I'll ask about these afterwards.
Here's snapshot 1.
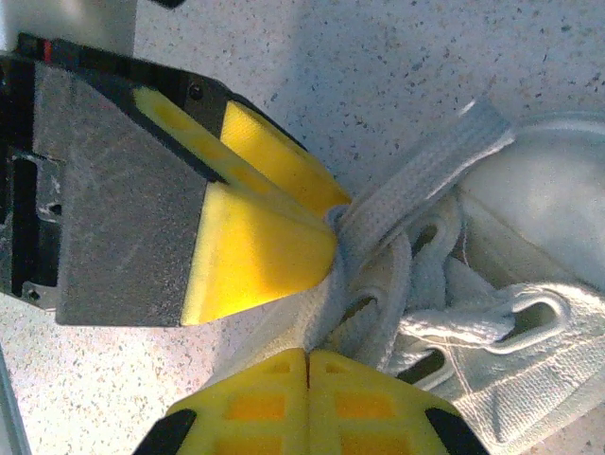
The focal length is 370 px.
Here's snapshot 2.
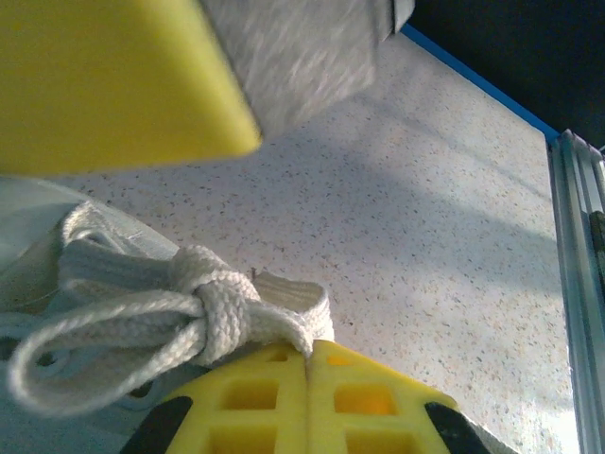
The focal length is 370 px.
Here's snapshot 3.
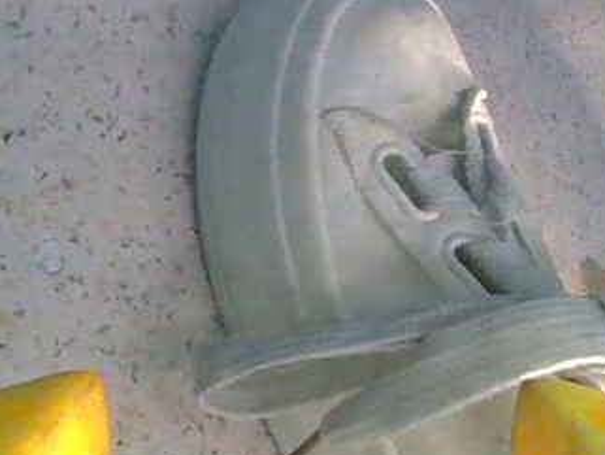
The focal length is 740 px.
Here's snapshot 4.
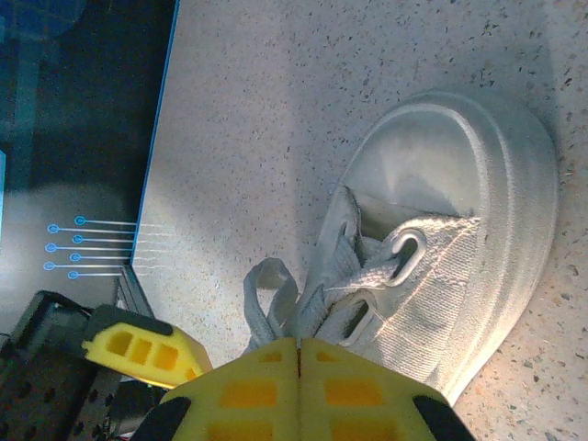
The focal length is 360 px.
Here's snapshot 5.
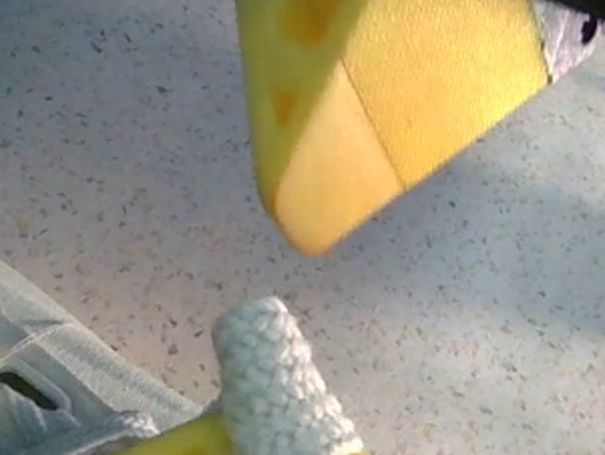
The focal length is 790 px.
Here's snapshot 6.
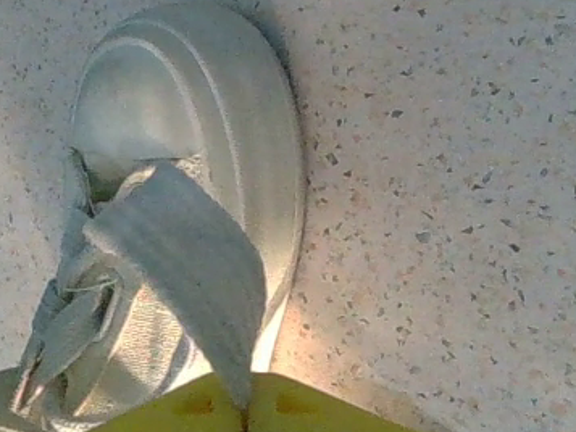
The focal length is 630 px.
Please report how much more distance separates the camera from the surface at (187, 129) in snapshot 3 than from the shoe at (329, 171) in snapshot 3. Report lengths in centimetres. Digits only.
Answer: 2.9
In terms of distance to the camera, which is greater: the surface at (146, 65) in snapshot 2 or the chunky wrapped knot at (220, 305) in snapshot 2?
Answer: chunky wrapped knot at (220, 305) in snapshot 2
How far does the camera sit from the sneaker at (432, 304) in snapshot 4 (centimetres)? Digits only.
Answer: 12.8
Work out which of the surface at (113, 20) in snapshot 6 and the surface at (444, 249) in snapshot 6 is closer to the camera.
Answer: surface at (444, 249) in snapshot 6
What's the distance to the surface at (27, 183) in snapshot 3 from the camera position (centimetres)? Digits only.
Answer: 18.6
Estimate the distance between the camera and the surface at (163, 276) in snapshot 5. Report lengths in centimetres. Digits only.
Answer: 28.1
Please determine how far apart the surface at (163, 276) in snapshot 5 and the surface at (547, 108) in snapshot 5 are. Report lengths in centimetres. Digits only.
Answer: 26.2
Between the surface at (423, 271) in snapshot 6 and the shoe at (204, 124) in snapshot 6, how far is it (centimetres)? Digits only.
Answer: 8.2
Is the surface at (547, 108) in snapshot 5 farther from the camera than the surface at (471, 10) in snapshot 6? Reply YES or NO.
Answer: YES
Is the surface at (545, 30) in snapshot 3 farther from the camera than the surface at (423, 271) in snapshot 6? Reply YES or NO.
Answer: YES
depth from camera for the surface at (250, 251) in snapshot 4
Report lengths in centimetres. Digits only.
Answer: 32.8
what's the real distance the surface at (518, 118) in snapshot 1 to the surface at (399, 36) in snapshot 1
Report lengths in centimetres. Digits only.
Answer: 7.8
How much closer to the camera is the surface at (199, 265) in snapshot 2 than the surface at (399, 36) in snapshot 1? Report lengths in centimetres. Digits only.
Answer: 11.0
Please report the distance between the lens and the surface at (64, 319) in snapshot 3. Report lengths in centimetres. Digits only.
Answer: 18.5
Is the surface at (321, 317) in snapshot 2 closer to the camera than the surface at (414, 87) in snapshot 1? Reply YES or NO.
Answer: YES
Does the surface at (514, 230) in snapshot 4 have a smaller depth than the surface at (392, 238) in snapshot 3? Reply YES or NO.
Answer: YES
